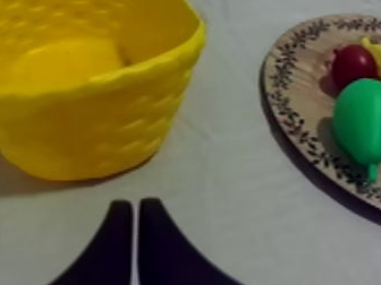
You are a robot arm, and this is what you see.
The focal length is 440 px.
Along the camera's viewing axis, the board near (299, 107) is 16.4 inches out.
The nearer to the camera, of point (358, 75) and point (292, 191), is point (292, 191).
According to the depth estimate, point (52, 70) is 17.5 inches from the camera.
